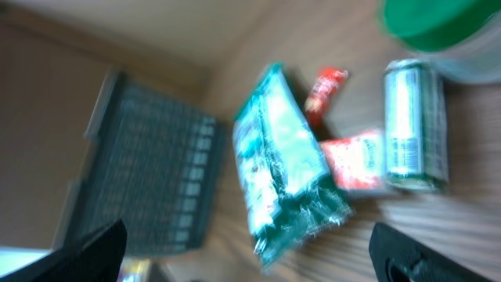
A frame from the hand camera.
**Question:** Suppose the camera were aimed squarely at the green lid. Which way, right or left, should it pan to center the green packet at column 296, row 204?
**Answer:** Left.

**Question:** If they were matching objects, which would take up more pixels in this wrist-camera shot, the green lid or the green packet at column 296, row 204?
**Answer:** The green lid.

**Question:** If the arm picks up objects in order from the left of the image to the right, which does it grab first, the green lid or the green packet at column 296, row 204?
**Answer:** The green packet.

**Question:** Zoomed in at the top of this image and scrolling down, which of the green packet at column 296, row 204 or the green lid comes into view first?
**Answer:** The green lid.

